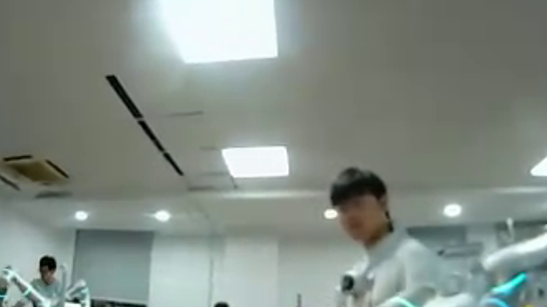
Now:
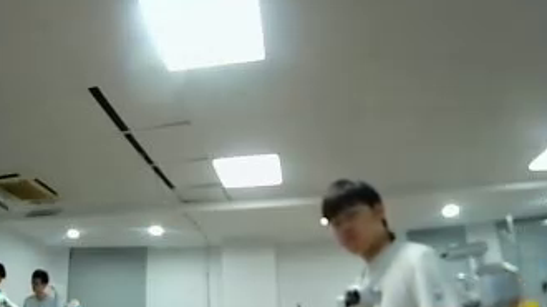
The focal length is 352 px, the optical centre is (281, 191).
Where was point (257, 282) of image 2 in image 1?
[259, 271]
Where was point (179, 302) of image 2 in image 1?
[182, 287]
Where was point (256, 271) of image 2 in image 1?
[258, 259]
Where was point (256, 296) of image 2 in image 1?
[257, 284]
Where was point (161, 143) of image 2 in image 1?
[173, 131]
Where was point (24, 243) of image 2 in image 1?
[32, 223]
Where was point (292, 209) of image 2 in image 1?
[297, 201]
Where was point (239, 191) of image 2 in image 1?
[246, 181]
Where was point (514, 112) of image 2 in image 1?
[517, 117]
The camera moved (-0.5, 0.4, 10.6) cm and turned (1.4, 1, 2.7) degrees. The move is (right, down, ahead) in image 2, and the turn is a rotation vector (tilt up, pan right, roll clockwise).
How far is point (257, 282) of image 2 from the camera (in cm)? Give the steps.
Same point in image 1: (259, 271)
Lens distortion: small
Without the rotation = (259, 271) rotated by (-1.4, -1, -2.7) degrees = (257, 281)
Disparity in y = 281 - 282 = -1 px, too small to triangulate
Depth ≈ 495.6 cm
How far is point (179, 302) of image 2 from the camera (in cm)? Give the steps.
Same point in image 1: (182, 287)
Lens distortion: too large to triangulate
Depth ≈ 510.5 cm
